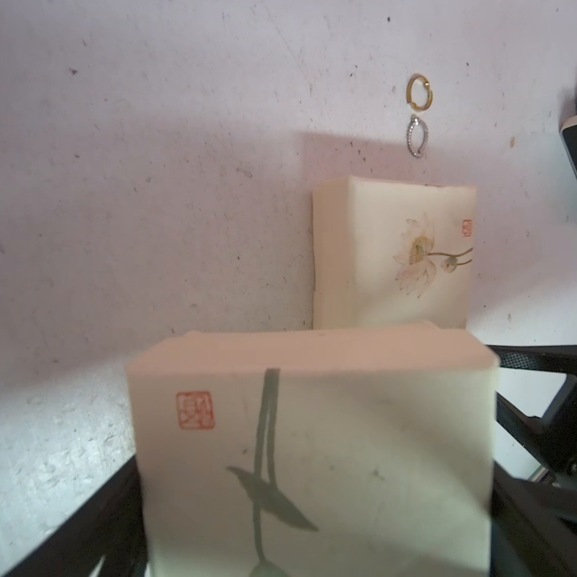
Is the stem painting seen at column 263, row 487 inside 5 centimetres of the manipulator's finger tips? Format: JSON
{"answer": true}
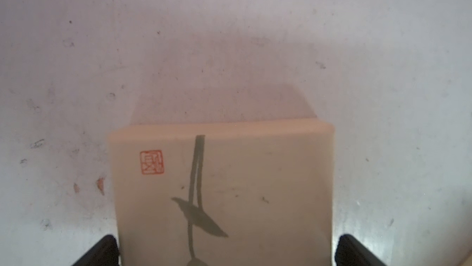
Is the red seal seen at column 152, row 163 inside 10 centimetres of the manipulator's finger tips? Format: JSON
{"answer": true}
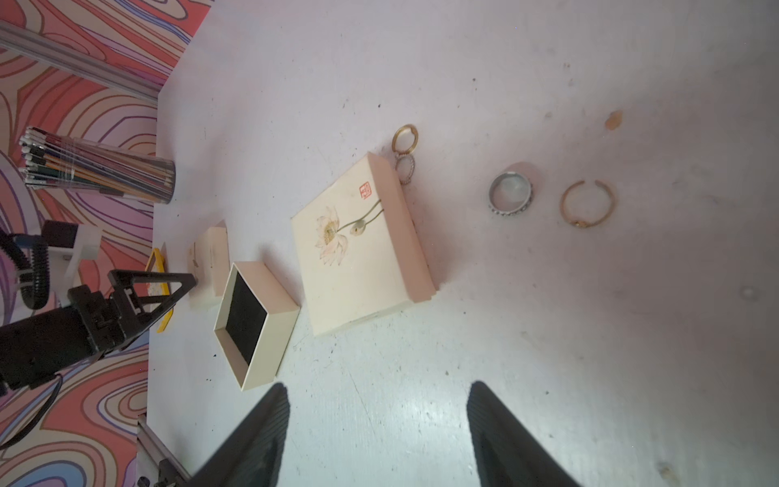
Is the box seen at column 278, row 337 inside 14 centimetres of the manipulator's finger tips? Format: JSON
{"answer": false}
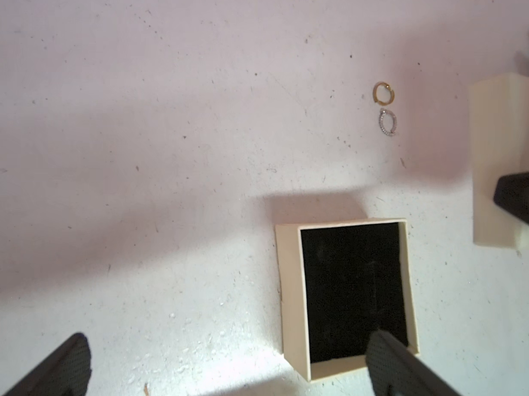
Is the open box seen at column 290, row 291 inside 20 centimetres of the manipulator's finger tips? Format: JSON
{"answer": true}
